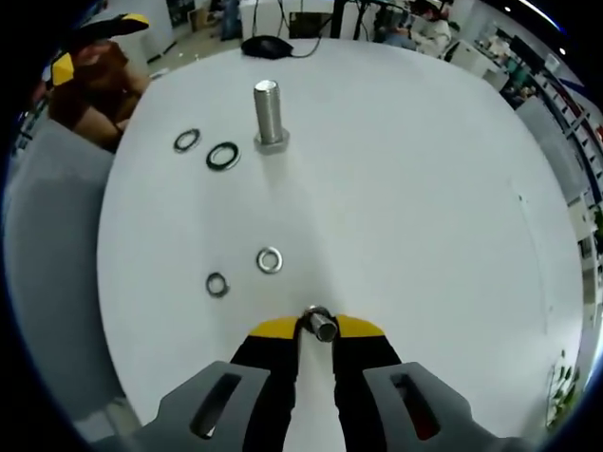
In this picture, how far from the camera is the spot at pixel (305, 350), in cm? 12.1 centimetres.
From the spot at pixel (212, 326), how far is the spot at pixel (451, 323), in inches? 7.7 inches.
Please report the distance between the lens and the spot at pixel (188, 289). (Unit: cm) 13.5 centimetres.
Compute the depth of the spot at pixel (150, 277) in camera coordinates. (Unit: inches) 5.4 inches.
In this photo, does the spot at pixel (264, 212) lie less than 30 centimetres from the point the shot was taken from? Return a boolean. True
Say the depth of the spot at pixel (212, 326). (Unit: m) 0.126 metres.
